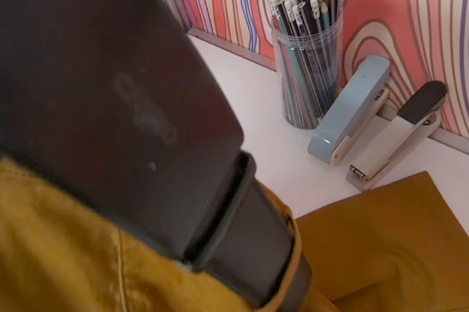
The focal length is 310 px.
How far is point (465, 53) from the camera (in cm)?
36.2
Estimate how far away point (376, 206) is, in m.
0.388
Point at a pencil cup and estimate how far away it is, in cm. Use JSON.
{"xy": [307, 56], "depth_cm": 37.6}
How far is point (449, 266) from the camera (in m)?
0.334
